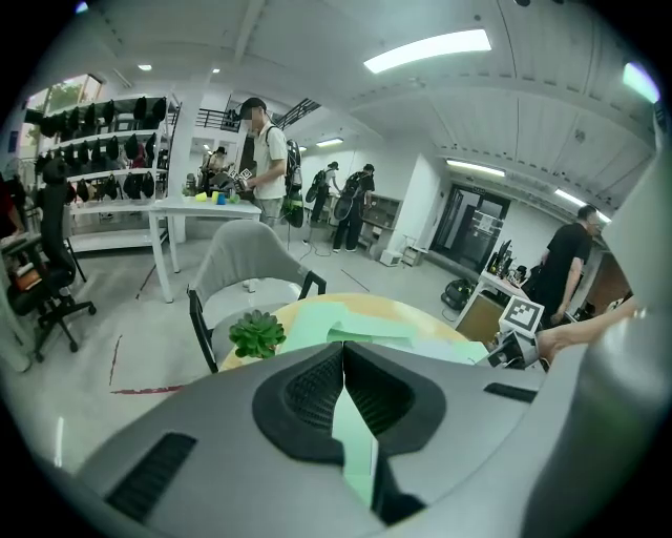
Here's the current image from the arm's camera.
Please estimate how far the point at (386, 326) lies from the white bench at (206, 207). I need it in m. 1.223 m.
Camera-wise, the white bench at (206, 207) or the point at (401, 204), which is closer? The white bench at (206, 207).
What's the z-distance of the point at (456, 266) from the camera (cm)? 435.4 cm.
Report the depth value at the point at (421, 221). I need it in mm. 3716 mm.
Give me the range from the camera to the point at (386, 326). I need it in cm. 31.9 cm.
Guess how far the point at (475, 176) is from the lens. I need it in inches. 116.9 in.
